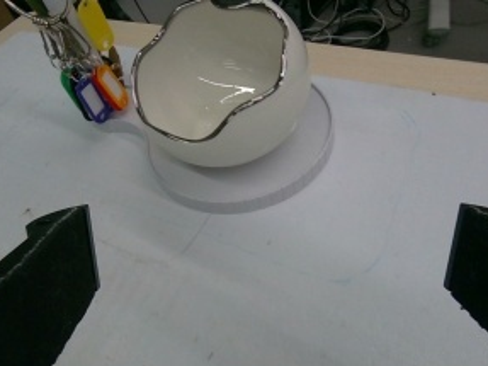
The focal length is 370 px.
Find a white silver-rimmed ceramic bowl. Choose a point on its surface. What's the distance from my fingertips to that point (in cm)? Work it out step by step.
Where the fingertips would meet: pixel (260, 225), depth ≈ 11.2 cm
White silver-rimmed ceramic bowl: pixel (220, 72), depth ≈ 32.0 cm
Forward = object depth − fingertip depth = 32.0 − 11.2 = 20.8 cm
Right of the fingertips ≈ -1.8 cm
Down from the fingertips ≈ -12.0 cm
Total distance = √(forward² + right² + down²) = √(20.8² + (-1.8)² + (-12.0)²) = 24.1 cm
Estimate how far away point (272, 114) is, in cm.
24.3
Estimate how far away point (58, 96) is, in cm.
44.0
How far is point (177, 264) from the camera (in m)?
0.277
